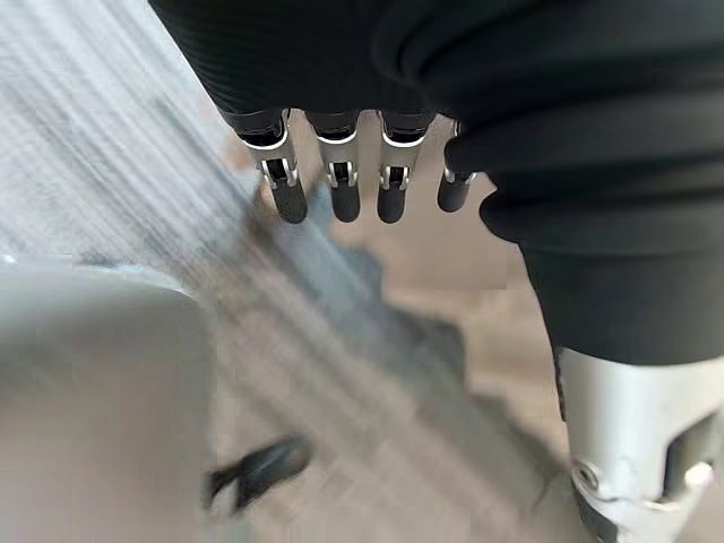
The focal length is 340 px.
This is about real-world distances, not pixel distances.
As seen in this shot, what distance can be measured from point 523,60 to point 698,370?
0.206ft

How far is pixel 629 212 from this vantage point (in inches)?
2.13

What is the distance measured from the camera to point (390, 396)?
635mm

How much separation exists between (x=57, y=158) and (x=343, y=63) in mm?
576

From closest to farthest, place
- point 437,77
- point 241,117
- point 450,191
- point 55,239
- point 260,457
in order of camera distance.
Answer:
point 437,77, point 241,117, point 450,191, point 55,239, point 260,457

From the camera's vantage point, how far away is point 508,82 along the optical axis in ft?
0.175

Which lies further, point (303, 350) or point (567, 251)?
point (303, 350)

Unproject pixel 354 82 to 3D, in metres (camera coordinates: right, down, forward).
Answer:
(-0.004, -0.045, 0.078)

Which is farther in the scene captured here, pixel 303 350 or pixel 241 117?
pixel 303 350

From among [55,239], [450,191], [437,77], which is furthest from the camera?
[55,239]

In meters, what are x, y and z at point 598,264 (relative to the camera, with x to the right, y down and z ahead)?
(0.041, -0.003, 0.062)

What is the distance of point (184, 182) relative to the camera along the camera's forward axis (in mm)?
521

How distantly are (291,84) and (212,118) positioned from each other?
0.552 m

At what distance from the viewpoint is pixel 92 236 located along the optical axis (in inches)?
18.61

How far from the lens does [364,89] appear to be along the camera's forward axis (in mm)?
81

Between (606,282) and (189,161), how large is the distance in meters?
0.591

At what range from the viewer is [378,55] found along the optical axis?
0.065m

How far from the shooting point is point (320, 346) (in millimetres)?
595

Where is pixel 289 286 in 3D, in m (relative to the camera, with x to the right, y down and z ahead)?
(-0.140, 0.009, 0.580)

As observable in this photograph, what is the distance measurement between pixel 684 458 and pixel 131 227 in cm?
59.9

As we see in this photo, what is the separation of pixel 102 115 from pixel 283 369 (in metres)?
0.450

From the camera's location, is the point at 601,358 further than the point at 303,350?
No

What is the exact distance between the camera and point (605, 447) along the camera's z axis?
0.253 feet
